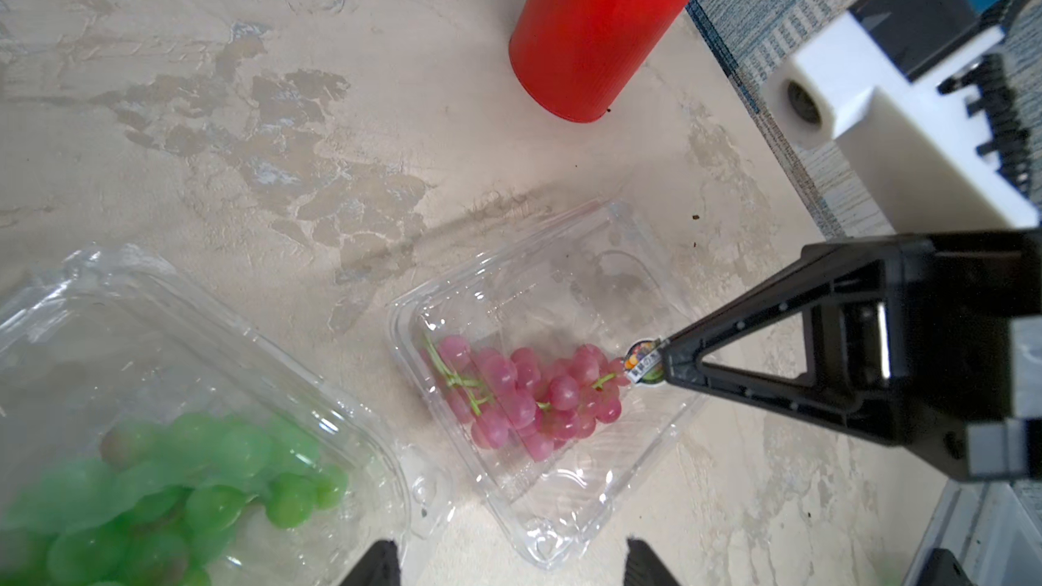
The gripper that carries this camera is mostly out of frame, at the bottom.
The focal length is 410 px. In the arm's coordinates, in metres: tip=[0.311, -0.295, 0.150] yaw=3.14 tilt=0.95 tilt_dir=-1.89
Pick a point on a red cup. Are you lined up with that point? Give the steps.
Red cup: pixel (587, 44)
Spot straight below the gripper: (407, 540)
Offset right in the image ≈ 0.089 m
Offset up in the image ≈ 0.315 m
Image right, in the arm's axes = (cos(yaw), sin(yaw)) = (cos(3.14), sin(3.14)) = (-1.000, 0.002)
Image up, in the arm's axes = (-sin(yaw), cos(yaw)) = (-0.002, -1.000)
Move = offset right × image right + offset up × image up = 0.089 × (-1.000, 0.002) + 0.315 × (-0.002, -1.000) = (-0.090, -0.315) m
Target = tip + move = (0.311, -0.295) + (-0.090, -0.315) = (0.221, -0.610) m
Length of the move = √((-0.090)² + (-0.315)²) = 0.328 m
Lined up (within 0.02 m)? 0.328 ≥ 0.02, so no
